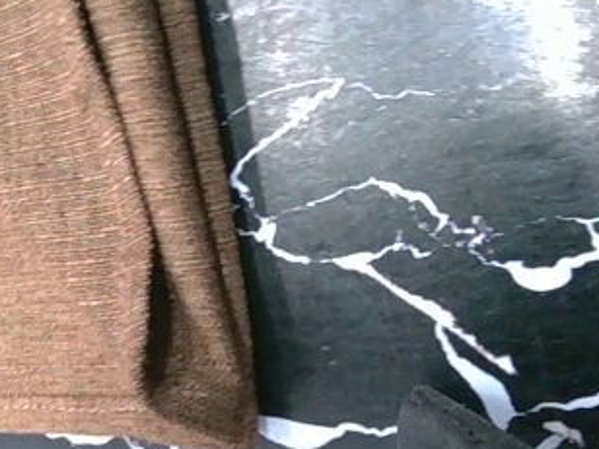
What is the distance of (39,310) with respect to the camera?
188 mm

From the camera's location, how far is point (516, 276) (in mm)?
145

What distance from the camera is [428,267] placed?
0.151m

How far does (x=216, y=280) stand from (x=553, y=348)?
0.202 ft

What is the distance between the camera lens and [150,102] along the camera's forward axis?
0.517 ft

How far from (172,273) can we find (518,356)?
2.58 inches

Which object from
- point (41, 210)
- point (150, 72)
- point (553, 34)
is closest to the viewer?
point (553, 34)

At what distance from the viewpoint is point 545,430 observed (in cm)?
14.7

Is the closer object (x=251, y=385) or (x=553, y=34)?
(x=553, y=34)

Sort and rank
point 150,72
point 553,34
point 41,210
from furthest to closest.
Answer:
1. point 41,210
2. point 150,72
3. point 553,34

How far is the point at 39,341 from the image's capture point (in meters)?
0.190

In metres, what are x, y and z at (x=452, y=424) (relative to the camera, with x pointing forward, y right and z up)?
(0.124, 0.022, -0.029)

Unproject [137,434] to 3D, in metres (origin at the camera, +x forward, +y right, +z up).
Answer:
(0.179, -0.036, -0.046)

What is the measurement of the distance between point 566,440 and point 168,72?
0.314 ft

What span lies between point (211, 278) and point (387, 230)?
3.5cm

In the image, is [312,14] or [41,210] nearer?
[312,14]

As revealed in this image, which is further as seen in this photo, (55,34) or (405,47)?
(55,34)

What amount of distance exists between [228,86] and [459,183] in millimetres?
48

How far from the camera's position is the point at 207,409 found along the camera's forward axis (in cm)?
16.3

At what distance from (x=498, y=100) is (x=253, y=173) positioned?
48mm

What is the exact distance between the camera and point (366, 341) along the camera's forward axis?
6.27 inches

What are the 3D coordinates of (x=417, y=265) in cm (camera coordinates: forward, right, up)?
(15.2, 2.0, -0.7)

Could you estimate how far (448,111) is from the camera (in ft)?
0.476
